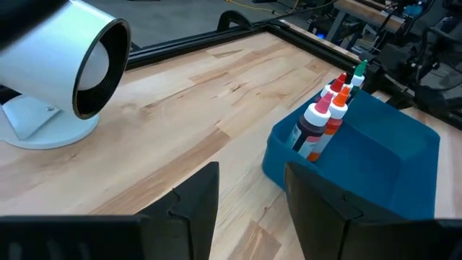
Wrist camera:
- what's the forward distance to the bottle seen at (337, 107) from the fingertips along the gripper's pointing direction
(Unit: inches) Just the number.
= 7.2
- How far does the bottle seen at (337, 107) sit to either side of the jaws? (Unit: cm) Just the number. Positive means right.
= 11.8
